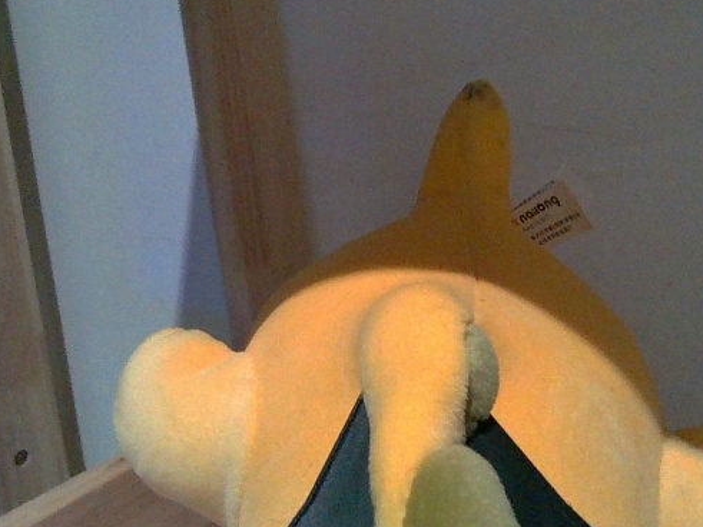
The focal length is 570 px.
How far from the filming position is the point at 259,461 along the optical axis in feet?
0.39

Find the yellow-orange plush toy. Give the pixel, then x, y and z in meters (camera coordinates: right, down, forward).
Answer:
(561,357), at (0.044, 0.020, 0.119)

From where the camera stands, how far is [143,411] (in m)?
0.15

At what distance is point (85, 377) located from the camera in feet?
1.79

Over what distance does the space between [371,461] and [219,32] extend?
297 mm

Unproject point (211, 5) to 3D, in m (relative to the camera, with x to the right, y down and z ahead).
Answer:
(-0.077, -0.141, 0.307)

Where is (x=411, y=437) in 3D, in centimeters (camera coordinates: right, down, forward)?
(0.7, 2.1, 6.9)

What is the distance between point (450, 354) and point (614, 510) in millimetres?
57

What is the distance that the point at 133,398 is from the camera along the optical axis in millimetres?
152

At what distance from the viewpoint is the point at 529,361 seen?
0.11 m

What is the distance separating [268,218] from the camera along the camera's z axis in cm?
33.4

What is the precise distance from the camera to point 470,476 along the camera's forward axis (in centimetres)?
6.4

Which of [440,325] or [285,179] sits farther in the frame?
[285,179]

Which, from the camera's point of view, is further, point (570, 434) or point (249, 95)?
point (249, 95)

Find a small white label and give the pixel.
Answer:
[550,215]

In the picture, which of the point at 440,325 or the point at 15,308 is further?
the point at 15,308

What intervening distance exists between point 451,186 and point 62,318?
48.7 centimetres

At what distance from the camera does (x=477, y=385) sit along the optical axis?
0.245 ft
